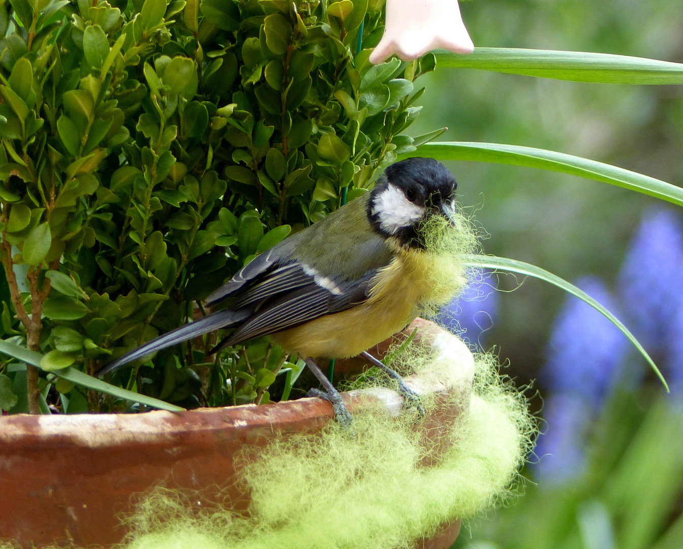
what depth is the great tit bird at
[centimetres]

34.8 centimetres

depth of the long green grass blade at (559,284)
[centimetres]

35.3 centimetres

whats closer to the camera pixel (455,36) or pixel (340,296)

pixel (455,36)

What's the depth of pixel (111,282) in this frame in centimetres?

32.2 centimetres

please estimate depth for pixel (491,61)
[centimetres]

33.7 centimetres

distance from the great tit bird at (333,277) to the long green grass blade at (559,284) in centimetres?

7.5 centimetres

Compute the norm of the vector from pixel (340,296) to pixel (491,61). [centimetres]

8.8 centimetres

